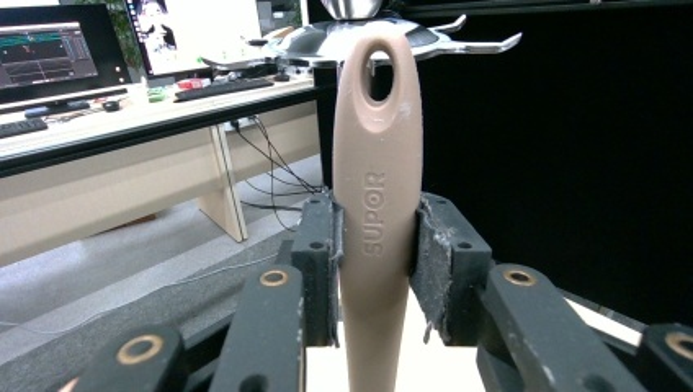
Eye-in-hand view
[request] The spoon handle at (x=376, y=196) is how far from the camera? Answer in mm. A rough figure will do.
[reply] 94 mm
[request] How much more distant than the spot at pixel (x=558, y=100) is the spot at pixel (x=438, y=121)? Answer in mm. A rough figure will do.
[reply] 327 mm
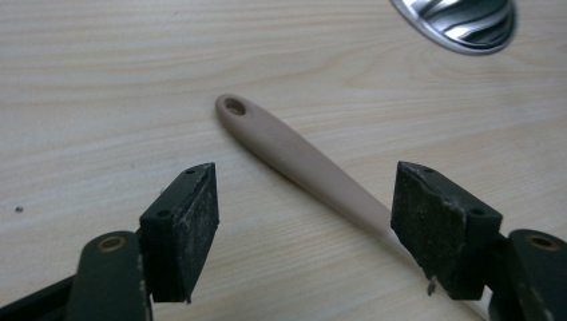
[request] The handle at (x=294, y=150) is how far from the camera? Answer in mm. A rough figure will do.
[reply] 167 mm
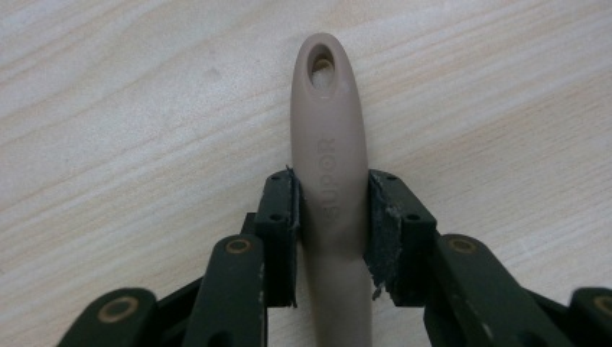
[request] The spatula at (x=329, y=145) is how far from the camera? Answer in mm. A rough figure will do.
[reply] 88 mm
